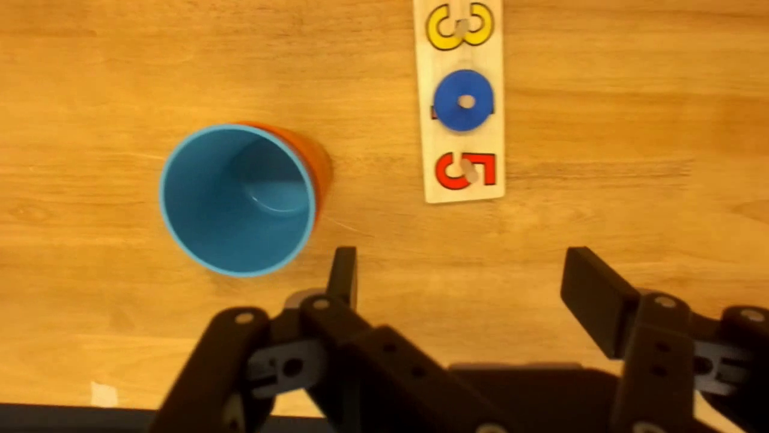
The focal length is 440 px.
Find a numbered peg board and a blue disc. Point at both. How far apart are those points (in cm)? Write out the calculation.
Numbered peg board: pixel (458, 24), depth ≈ 27.6 cm
Blue disc: pixel (463, 83), depth ≈ 27.5 cm
Difference across the image ≈ 3.7 cm
Depth difference = 27.6 - 27.5 = 0.1 cm
Distance = √(difference across the image² + depth difference²) = √(3.7² + 0.1²) = 3.7 cm
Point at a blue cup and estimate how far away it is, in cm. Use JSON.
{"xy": [236, 179], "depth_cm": 31.0}
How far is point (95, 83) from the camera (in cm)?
31.3
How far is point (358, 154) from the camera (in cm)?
31.3
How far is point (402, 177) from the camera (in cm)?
31.6
